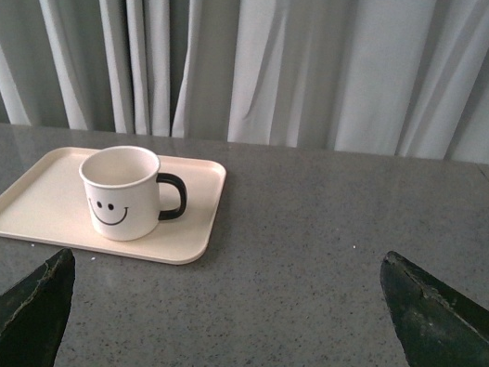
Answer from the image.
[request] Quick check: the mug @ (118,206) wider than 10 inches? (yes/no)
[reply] No
